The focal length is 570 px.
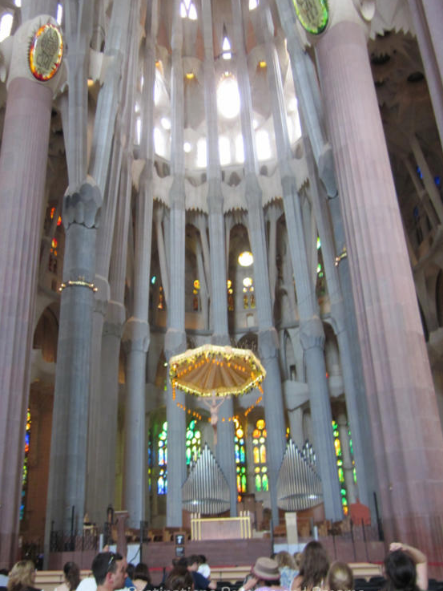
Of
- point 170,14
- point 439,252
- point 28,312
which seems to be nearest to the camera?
point 28,312

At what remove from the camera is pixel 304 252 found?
25.4 m

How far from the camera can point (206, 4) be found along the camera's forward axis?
30046mm

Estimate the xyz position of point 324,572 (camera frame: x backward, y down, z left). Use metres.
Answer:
(-3.25, 1.56, -0.58)

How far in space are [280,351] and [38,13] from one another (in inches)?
712

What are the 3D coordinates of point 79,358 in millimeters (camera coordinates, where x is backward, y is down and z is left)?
(-16271, 1783, 3999)

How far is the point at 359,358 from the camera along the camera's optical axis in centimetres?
1740

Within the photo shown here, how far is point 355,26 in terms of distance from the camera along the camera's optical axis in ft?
49.6

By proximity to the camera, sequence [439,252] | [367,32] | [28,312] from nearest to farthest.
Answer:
[28,312] < [367,32] < [439,252]

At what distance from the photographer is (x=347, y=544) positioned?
1216 centimetres

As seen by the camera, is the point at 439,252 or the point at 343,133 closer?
the point at 343,133

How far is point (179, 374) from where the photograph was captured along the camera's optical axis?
59.4ft

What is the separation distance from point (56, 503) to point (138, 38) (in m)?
20.6

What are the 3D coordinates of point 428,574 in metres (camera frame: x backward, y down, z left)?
(-9.87, 4.76, -3.55)

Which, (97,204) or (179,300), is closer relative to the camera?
(97,204)

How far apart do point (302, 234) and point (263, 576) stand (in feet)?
74.7

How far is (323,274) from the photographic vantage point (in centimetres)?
2889

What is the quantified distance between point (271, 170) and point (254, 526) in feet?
59.9

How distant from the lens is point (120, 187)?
22768 mm

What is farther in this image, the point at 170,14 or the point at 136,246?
the point at 170,14

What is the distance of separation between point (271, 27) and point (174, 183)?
9911 millimetres

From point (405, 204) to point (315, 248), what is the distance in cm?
440

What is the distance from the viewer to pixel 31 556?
16.6m
